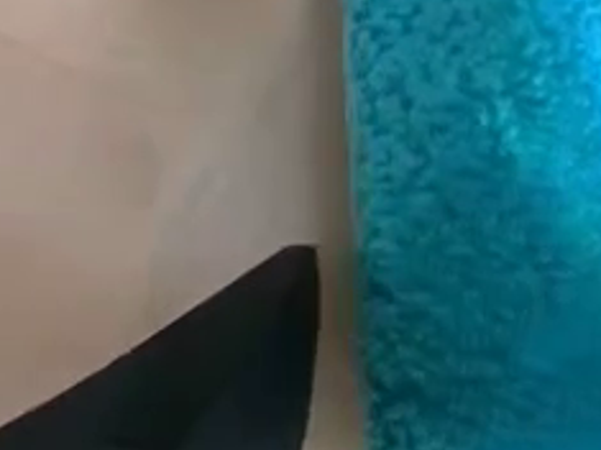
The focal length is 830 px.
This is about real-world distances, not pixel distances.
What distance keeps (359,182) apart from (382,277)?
0.013m

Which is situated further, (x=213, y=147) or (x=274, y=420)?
(x=213, y=147)

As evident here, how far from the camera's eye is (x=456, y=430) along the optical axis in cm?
10.0

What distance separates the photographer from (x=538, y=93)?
0.344 ft

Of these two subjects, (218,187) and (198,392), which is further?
(218,187)

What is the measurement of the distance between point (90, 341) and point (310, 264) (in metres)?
0.029

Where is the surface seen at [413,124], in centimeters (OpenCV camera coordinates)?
(1.5, -1.3, 10.8)

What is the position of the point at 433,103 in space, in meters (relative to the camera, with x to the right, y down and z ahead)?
(0.018, -0.016, 0.108)

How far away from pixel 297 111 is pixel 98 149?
0.091 ft

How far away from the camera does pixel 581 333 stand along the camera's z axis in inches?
3.83

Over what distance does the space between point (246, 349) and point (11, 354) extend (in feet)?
0.134

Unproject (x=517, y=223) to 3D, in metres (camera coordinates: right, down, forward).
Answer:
(0.027, 0.000, 0.102)

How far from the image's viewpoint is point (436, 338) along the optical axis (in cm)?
10.3

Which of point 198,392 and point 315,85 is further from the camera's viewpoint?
point 315,85

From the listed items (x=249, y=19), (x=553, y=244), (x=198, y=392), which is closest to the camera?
(x=198, y=392)

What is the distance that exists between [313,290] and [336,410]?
22 mm

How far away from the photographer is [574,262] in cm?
10.0

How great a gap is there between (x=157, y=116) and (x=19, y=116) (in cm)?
1.7

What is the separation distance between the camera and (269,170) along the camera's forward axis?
118 mm

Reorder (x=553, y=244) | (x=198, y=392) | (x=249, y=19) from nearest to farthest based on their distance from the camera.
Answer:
1. (x=198, y=392)
2. (x=553, y=244)
3. (x=249, y=19)

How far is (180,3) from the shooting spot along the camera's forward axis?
0.393ft

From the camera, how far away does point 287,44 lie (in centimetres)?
12.2

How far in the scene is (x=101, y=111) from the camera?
114 mm
